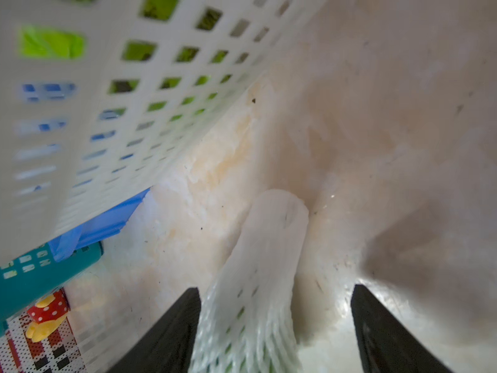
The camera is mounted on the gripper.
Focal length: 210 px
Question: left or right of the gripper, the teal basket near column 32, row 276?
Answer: left

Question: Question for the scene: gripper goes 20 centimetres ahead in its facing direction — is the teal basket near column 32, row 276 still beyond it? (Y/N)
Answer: N

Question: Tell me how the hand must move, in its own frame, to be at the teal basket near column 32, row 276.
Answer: left by 27.9 centimetres, down by 11.0 centimetres, forward by 10.6 centimetres

